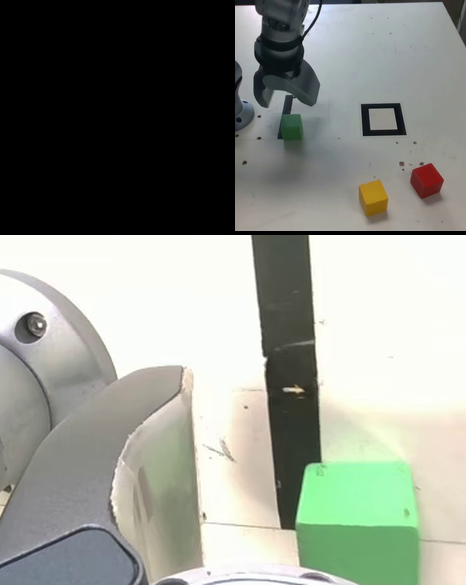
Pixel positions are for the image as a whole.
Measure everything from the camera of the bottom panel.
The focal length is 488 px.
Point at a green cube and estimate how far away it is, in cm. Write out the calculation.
Position in the image: (358, 526)
Edge pixels: (295, 526), (419, 526)
Apparent span = 419 - 295 = 124 px
True span: about 3.9 cm
Depth = focal length * true span / apparent span = 488 * 3.9 / 124 = 15.3 cm
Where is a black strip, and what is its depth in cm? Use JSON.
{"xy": [279, 266], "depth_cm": 17.0}
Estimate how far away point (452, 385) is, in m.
0.17
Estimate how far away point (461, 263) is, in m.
0.15
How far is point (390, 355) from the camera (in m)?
0.17
